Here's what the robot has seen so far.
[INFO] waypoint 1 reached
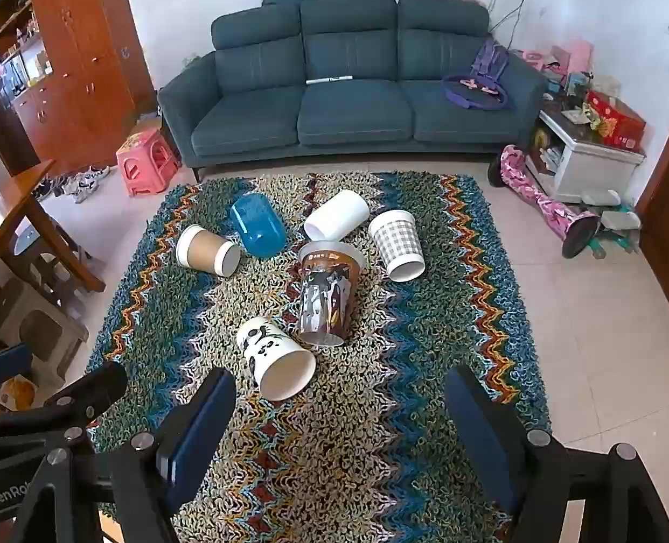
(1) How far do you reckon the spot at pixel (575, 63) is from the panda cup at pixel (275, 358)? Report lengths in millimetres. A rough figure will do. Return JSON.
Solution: {"result_mm": 2460}
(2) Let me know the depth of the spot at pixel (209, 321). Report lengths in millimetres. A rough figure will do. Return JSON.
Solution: {"result_mm": 448}
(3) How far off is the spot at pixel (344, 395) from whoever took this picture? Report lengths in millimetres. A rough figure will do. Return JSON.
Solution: {"result_mm": 368}
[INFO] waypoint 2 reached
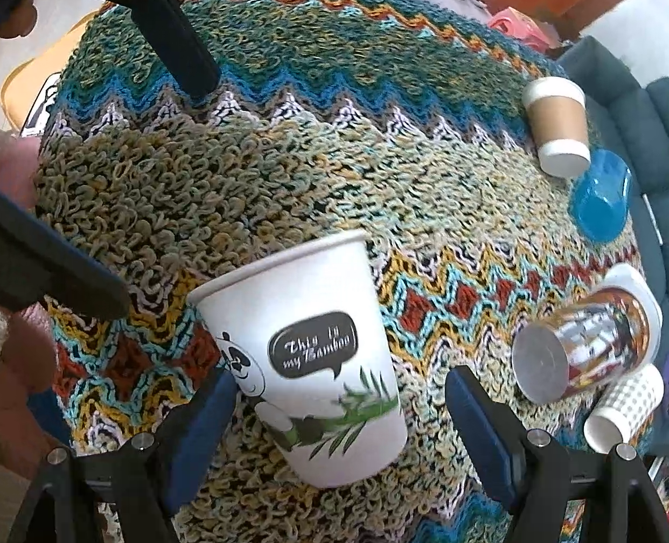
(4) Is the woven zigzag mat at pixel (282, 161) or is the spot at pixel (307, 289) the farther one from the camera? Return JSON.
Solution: {"result": "woven zigzag mat at pixel (282, 161)"}
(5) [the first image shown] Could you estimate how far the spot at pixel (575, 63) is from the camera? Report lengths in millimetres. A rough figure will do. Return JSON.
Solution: {"result_mm": 1429}
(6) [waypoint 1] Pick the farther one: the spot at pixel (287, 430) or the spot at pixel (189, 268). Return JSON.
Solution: {"result": "spot at pixel (189, 268)"}
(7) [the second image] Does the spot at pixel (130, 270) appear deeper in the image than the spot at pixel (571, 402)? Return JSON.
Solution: {"result": false}
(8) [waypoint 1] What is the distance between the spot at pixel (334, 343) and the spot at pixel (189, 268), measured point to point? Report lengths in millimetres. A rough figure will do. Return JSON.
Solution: {"result_mm": 280}
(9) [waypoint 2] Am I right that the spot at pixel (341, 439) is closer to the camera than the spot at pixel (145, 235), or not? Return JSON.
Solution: {"result": true}
